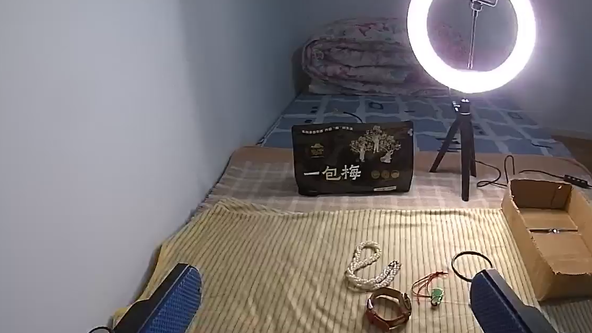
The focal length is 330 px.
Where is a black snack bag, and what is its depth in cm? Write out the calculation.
Location: (352, 158)
Edge pixels: (293, 160), (413, 155)
Size in pixels = √((413 − 293)² + (160 − 155)²) = 120 px
Real size ≈ 23.9 cm
Distance = focal length × real size ÷ size in pixels = 330 × 23.9 ÷ 120 = 65.7 cm
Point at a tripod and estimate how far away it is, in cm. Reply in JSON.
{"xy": [467, 146], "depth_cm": 63.0}
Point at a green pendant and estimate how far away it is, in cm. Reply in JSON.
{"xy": [435, 292], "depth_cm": 42.3}
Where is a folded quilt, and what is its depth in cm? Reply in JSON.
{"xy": [358, 56], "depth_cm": 130.1}
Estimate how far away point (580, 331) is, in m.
0.32
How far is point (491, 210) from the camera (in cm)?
58.9
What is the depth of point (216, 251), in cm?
50.2
